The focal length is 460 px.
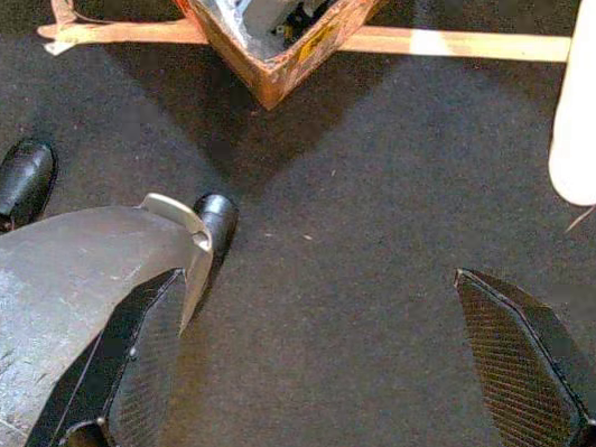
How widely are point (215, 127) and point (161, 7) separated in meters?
0.179

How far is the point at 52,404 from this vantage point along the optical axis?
0.072 metres

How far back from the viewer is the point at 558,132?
0.661 m

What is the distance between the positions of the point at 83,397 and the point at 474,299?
0.083 metres

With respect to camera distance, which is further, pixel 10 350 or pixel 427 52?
pixel 427 52

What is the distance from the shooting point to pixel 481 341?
105mm

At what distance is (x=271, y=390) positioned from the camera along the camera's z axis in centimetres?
65.8

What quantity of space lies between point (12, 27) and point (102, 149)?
0.660ft

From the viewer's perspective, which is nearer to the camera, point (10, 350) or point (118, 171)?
point (10, 350)

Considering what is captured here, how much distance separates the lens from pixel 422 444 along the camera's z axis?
2.222ft

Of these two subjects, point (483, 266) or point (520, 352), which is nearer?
point (520, 352)

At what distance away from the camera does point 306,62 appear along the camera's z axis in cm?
53.3

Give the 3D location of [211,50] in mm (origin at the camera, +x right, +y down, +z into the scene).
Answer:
(-120, -238, 613)

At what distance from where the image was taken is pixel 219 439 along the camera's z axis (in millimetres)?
659

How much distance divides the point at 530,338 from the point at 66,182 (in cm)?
64.3

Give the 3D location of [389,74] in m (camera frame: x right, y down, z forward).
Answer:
(0.128, -0.210, 0.638)

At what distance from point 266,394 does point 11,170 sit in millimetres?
471

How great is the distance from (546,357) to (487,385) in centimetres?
2.5

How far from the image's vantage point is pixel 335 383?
26.16 inches

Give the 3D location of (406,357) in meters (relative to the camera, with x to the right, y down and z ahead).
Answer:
(0.159, 0.199, 0.669)

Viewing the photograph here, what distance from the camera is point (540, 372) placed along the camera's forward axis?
0.257 ft
